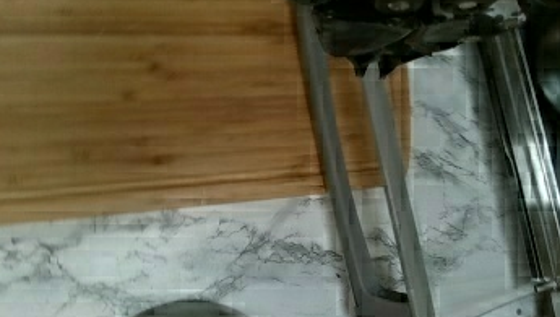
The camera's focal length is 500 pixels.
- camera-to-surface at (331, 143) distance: 400 mm
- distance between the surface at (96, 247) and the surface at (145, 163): 71 mm
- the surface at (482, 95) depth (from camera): 489 mm
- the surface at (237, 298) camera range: 394 mm
